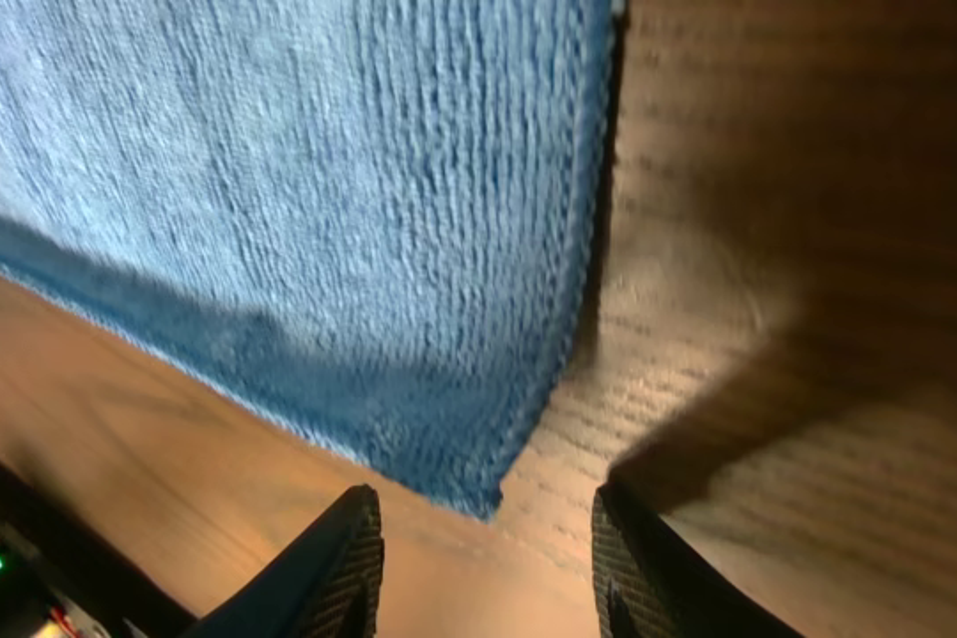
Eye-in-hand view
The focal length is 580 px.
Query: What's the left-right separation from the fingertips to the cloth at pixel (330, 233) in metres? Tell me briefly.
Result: That's 0.024 m to the left.
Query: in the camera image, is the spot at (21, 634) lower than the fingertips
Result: Yes.
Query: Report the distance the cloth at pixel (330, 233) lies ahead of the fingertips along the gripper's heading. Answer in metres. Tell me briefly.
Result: Approximately 0.018 m.
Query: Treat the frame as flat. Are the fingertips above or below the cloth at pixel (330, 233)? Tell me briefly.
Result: In the frame, the fingertips are below the cloth at pixel (330, 233).
